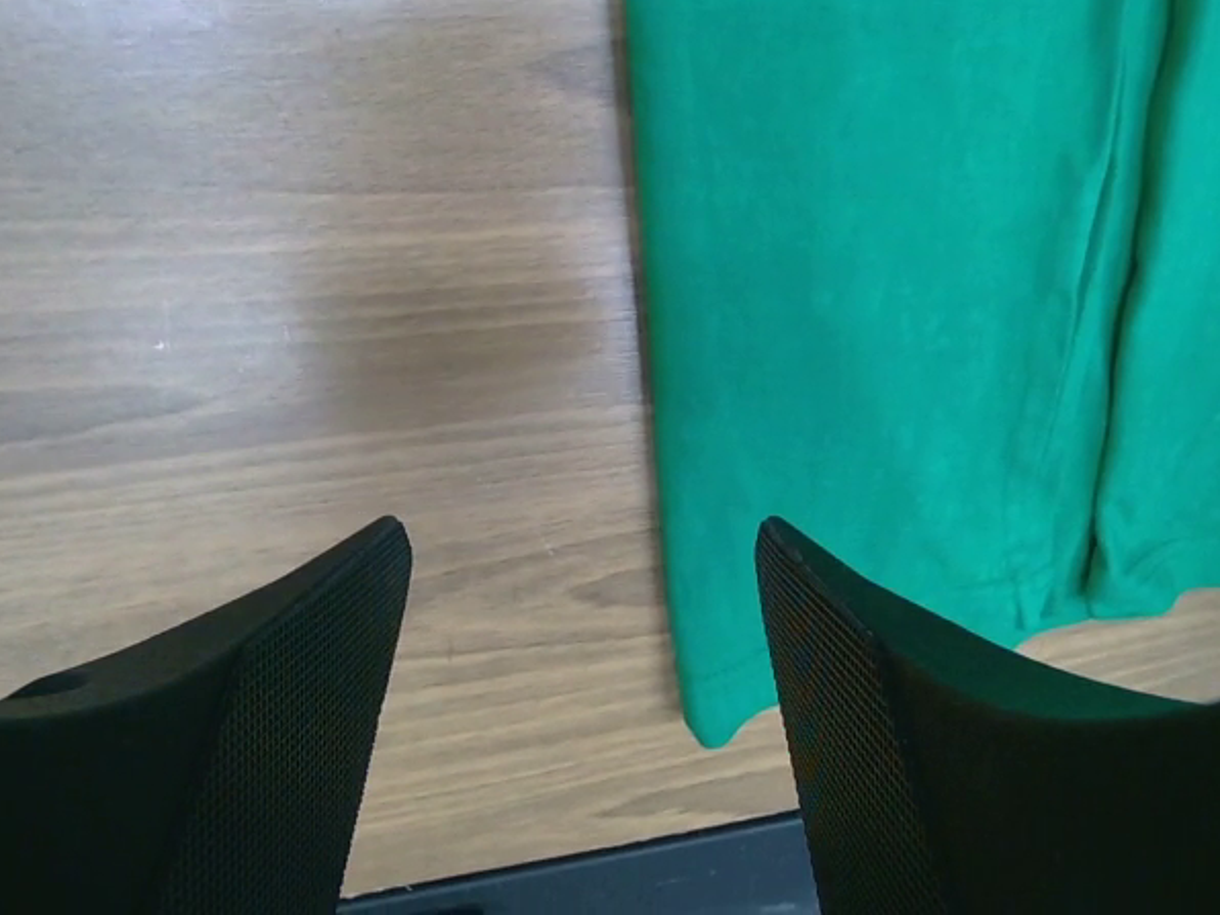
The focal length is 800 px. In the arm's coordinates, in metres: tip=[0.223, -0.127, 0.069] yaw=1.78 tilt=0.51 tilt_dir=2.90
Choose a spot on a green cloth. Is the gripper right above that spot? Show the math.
Green cloth: at (889, 125)
Going straight down, the gripper lands at: (530, 415)
Offset right in the picture ≈ 0.087 m
Offset up in the picture ≈ 0.067 m
Picture right, in the arm's axes = (cos(yaw), sin(yaw)) = (cos(1.78), sin(1.78)) = (-0.208, 0.978)
Picture up, in the arm's axes = (-sin(yaw), cos(yaw)) = (-0.978, -0.208)
Move = offset right * picture right + offset up * picture up = 0.087 * (-0.208, 0.978) + 0.067 * (-0.978, -0.208) = (-0.084, 0.071) m
Target = tip + move = (0.223, -0.127) + (-0.084, 0.071) = (0.139, -0.056) m
Distance to move = sqrt((-0.084)^2 + 0.071^2) = 0.110 m
Lined up (within 0.02 m)? 0.110 >= 0.02, so no
